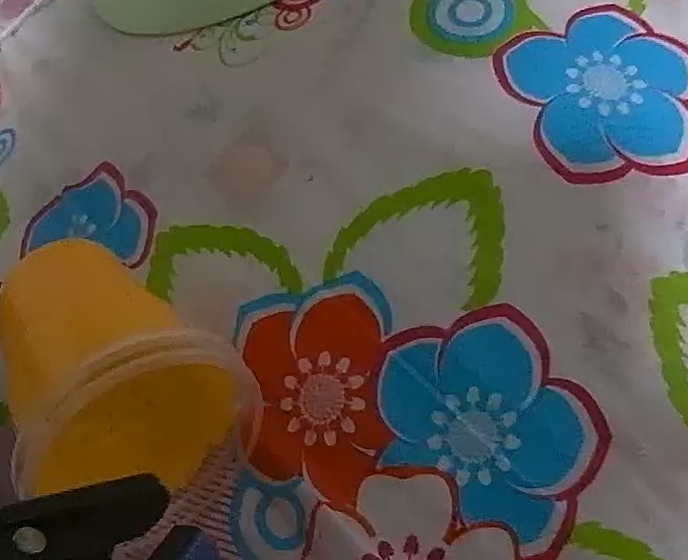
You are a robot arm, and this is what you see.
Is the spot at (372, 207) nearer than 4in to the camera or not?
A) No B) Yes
A

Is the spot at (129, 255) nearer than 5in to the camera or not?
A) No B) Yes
A

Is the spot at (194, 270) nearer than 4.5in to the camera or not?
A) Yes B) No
B

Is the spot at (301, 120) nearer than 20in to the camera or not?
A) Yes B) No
A

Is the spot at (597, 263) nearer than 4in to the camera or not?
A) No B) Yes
A

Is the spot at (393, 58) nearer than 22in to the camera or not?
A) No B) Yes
B

